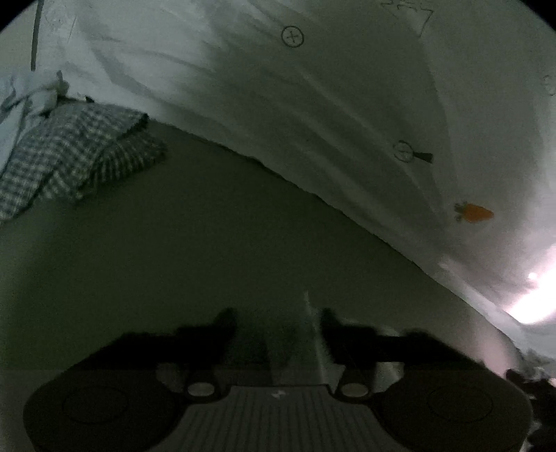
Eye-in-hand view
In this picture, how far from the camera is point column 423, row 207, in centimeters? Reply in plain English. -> It's about 32.8 centimeters away.
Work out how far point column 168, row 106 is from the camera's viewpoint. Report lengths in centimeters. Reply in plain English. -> Estimated at 30.2 centimeters.
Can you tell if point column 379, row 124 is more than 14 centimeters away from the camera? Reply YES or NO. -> YES
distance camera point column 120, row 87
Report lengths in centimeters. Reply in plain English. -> It's about 27.4 centimeters away.
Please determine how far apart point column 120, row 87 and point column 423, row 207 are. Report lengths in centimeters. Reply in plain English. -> It comes to 48.2 centimeters.
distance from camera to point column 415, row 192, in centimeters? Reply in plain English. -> Close to 31.9 centimeters.
